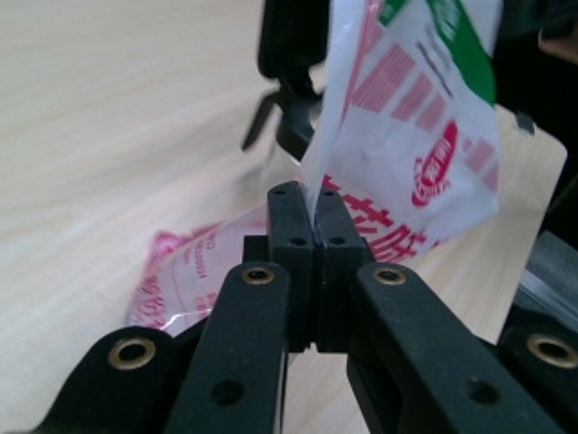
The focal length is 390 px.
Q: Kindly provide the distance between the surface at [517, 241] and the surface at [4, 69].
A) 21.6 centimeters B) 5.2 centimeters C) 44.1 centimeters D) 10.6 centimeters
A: C
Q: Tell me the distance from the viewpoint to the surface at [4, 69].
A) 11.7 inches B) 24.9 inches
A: A
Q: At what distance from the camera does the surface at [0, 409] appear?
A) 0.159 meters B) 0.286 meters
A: A
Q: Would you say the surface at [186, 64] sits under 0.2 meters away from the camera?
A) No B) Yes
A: A
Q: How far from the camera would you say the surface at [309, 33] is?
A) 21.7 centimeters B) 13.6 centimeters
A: A
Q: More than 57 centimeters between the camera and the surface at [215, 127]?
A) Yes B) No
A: B
